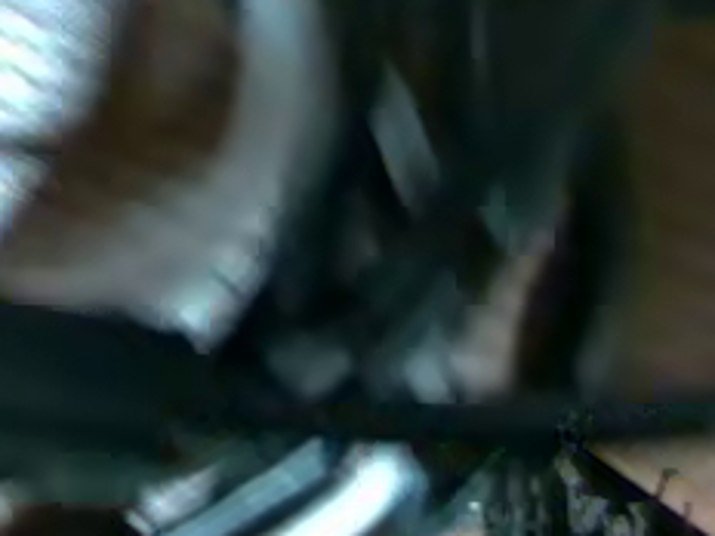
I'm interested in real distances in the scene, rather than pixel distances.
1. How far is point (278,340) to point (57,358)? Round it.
1 inch
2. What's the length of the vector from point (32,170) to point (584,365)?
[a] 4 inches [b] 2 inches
b
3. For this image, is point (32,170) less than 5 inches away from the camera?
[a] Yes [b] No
a
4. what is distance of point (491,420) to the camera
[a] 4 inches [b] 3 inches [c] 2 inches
a
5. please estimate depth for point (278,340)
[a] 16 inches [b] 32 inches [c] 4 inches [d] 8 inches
c
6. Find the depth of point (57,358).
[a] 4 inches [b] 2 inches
a
